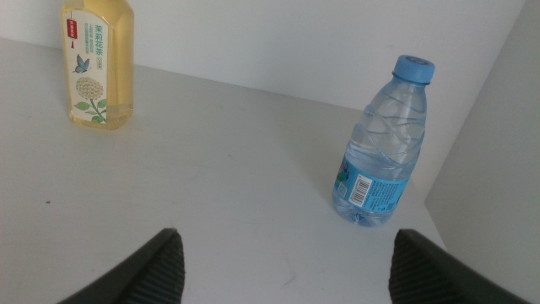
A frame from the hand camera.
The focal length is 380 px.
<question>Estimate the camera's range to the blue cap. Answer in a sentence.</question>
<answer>The range from the camera to the blue cap is 317 mm.</answer>
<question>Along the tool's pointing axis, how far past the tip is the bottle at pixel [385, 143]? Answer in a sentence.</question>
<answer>Only counting the approach direction, the bottle at pixel [385, 143] is forward of the fingertip plane by 228 mm.</answer>
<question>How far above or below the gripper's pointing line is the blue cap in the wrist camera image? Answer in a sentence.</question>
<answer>In the wrist camera image, the vertical offset of the blue cap from the gripper's pointing line is 25 mm up.</answer>
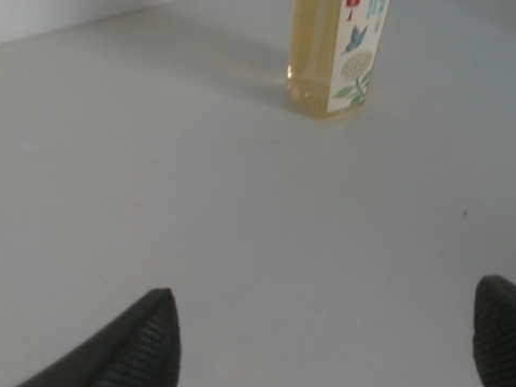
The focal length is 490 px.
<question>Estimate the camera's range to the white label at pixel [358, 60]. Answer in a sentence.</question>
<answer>The range from the camera to the white label at pixel [358, 60] is 391 mm.</answer>
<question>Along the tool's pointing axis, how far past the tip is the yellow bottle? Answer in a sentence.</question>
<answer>Only counting the approach direction, the yellow bottle is forward of the fingertip plane by 267 mm.</answer>
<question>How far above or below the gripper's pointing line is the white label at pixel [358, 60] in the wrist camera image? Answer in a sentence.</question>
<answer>In the wrist camera image, the vertical offset of the white label at pixel [358, 60] from the gripper's pointing line is 32 mm up.</answer>
